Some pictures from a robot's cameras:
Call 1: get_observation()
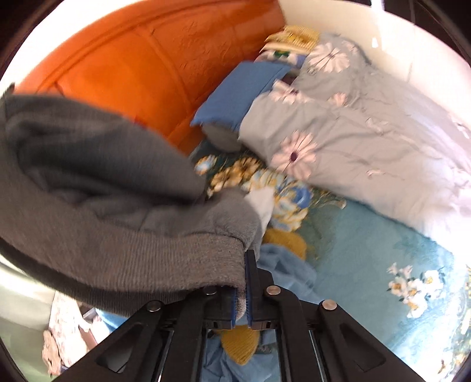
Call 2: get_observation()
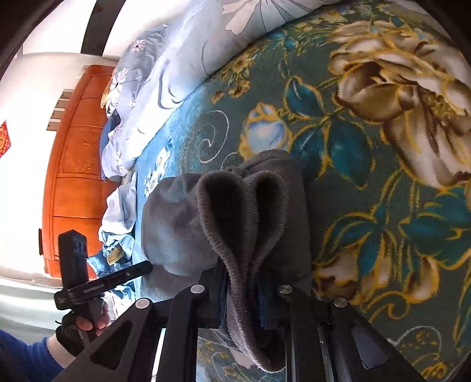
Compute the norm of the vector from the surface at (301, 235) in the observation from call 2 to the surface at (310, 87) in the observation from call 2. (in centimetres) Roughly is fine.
14
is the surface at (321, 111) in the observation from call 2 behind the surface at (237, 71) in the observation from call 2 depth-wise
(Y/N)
N
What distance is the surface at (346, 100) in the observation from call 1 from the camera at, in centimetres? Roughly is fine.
49
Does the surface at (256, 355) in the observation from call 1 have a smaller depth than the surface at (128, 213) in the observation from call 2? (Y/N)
Y
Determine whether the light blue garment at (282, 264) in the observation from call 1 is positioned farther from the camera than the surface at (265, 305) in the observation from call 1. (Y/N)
Y
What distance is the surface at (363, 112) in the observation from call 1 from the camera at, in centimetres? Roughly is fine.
48
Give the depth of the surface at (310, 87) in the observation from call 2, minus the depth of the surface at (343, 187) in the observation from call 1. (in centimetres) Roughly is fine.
-26
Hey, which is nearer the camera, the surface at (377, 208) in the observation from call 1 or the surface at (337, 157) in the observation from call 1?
surface at (377, 208) in the observation from call 1
